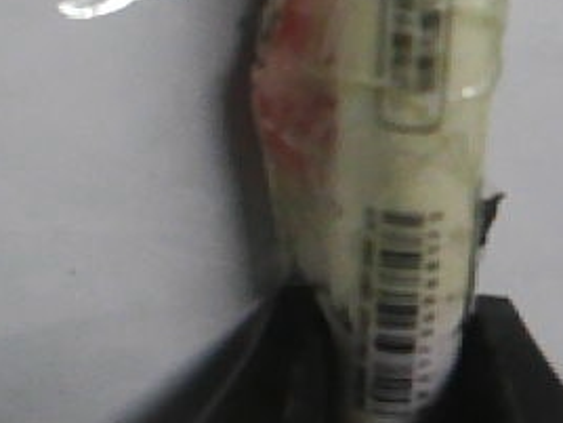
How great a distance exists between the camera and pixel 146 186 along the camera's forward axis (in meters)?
0.112

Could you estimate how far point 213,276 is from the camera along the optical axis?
0.401ft

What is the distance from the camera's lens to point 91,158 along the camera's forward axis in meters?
0.108

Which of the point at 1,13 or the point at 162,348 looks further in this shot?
the point at 162,348

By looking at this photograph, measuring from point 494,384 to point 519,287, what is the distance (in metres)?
0.053

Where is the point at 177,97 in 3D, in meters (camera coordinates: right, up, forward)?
(-0.011, 0.012, 0.110)

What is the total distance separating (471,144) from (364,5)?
16 millimetres

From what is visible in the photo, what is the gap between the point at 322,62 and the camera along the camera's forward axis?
88 mm

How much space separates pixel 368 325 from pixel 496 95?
4.1cm

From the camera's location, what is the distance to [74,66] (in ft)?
0.336

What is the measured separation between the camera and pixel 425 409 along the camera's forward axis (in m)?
0.103

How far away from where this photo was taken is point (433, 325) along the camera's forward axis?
9.9 cm

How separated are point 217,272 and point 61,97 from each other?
30 mm

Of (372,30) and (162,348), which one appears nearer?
(372,30)

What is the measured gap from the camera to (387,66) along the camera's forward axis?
0.086m

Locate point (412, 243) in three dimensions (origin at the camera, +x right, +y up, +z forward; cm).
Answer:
(1.2, -0.3, 9.5)

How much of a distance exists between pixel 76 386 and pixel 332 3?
0.186 ft

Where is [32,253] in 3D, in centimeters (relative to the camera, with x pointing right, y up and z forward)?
(-2.5, -0.4, 11.0)

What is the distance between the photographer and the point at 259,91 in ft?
0.318

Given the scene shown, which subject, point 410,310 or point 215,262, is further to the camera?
point 215,262
